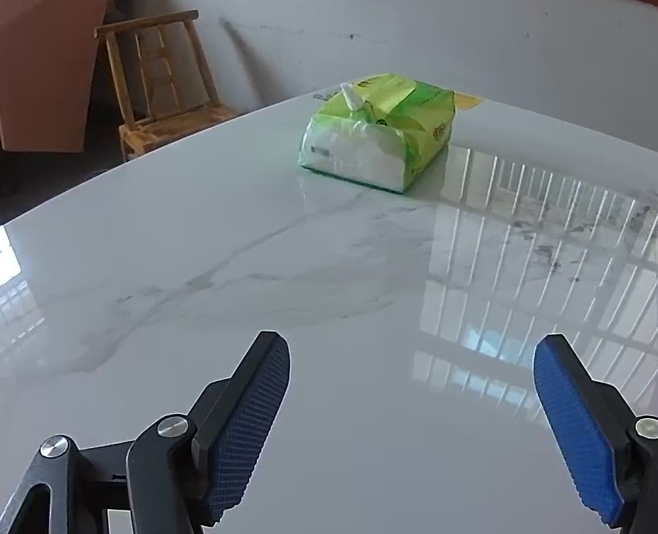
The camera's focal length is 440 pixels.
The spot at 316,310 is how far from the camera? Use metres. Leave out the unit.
0.232

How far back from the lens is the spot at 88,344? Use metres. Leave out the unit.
0.208

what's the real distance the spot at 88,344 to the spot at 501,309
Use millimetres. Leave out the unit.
227

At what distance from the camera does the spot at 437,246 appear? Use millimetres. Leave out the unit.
278

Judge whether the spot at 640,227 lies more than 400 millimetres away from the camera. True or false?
false

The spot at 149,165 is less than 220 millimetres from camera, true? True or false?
false

